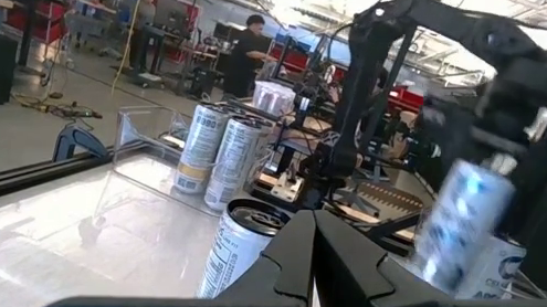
- Planning a pinch grasp: is the soda can at (207, 130) narrower than the 0.11 m finger gap?
(A) No (B) Yes
- B
- How long is the soda can at (207, 130) please?
(A) 0.289 m (B) 0.534 m (C) 0.157 m (D) 0.987 m
- C
- What is the depth value of the soda can at (207, 130)?
(A) 0.853 m (B) 1.238 m (C) 0.588 m (D) 1.796 m
- C
